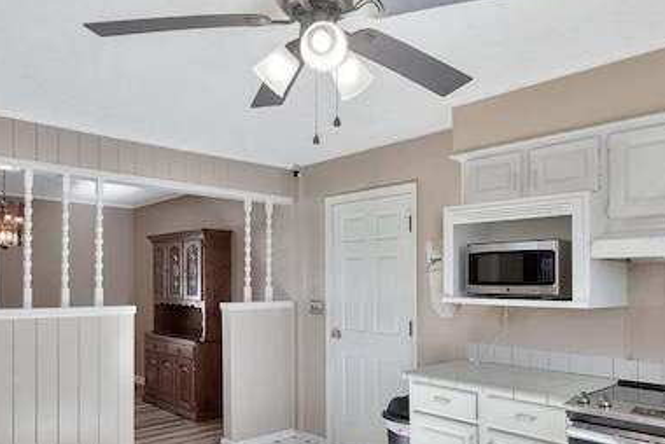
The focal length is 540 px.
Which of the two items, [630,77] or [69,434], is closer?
[630,77]

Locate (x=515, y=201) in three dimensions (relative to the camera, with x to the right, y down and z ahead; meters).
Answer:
(0.93, -0.09, 2.84)

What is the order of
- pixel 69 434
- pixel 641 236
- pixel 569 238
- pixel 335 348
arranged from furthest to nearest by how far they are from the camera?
1. pixel 335 348
2. pixel 69 434
3. pixel 569 238
4. pixel 641 236

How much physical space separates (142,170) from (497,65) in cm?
258

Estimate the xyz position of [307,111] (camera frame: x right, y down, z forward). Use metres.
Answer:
(-0.16, -0.68, 3.43)

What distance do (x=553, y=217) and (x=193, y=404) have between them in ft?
12.9

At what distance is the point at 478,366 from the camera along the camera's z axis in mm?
3195

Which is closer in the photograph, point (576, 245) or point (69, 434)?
point (576, 245)

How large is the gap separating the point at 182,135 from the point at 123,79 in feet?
3.61

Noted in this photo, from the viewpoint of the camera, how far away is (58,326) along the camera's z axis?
3.52 meters

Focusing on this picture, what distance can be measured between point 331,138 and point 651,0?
90.4 inches

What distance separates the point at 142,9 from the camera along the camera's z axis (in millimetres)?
2191

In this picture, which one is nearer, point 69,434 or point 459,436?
point 459,436

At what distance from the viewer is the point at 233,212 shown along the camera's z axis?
5.70 metres

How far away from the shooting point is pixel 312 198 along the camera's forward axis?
4.87 metres

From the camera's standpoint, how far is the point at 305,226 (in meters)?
4.91

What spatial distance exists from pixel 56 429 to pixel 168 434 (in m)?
1.54

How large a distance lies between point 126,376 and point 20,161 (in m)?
1.65

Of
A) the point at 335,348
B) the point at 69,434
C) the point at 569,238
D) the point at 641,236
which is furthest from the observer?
the point at 335,348

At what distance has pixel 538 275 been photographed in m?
2.72

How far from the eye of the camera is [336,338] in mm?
4476

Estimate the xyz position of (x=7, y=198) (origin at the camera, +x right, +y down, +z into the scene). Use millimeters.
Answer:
(-3607, -252, 5936)

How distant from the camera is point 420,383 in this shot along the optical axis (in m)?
2.97
